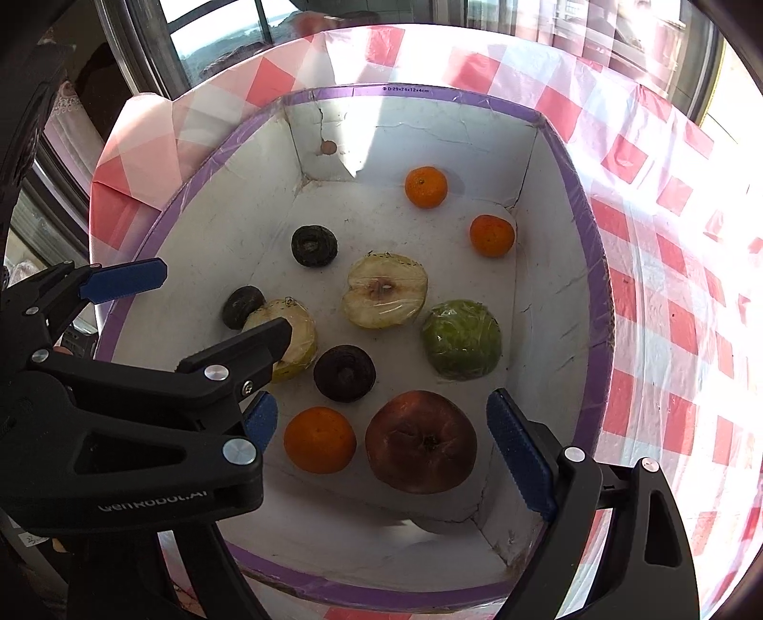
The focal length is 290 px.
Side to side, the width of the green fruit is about 55mm.
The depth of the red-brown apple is 141mm.
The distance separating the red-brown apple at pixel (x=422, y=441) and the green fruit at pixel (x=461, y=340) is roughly 74mm.
